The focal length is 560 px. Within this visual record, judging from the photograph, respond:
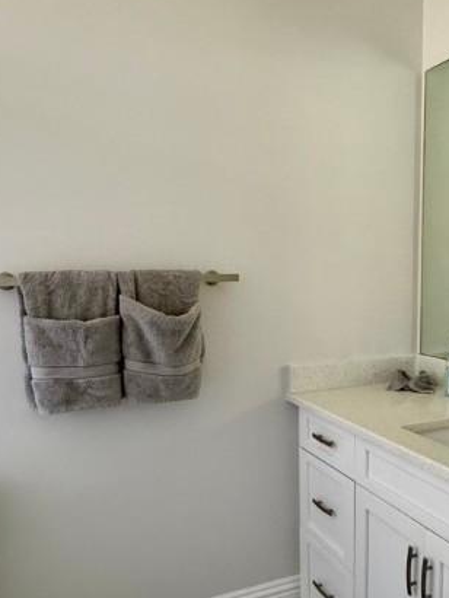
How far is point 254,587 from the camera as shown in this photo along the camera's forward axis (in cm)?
187

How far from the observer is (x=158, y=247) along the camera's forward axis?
1.72 m

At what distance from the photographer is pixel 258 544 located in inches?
74.1

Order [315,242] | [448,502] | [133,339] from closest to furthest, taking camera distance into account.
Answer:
1. [448,502]
2. [133,339]
3. [315,242]

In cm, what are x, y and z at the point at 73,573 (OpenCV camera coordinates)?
(-45, 83, 168)

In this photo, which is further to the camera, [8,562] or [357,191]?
[357,191]

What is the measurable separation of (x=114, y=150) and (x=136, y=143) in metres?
0.07

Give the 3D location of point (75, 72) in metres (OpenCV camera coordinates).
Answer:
(-0.39, -0.60, 1.65)

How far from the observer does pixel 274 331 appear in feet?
6.10

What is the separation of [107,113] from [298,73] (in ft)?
2.03

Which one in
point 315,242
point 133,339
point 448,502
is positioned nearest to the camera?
point 448,502

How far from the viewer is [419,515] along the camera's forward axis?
48.9 inches

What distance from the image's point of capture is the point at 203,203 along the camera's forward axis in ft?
5.78

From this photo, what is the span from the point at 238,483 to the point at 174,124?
1150 millimetres

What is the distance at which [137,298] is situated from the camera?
1619 mm

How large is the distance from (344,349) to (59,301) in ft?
3.13

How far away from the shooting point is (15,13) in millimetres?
1606

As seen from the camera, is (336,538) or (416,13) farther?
(416,13)

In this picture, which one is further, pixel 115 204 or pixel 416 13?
pixel 416 13

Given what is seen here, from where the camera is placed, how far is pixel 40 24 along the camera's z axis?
1623 millimetres

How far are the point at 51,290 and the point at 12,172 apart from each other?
1.09 feet

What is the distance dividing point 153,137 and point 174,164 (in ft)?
0.29

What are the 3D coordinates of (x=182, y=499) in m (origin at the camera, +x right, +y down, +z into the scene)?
(-0.13, 0.65, 1.79)
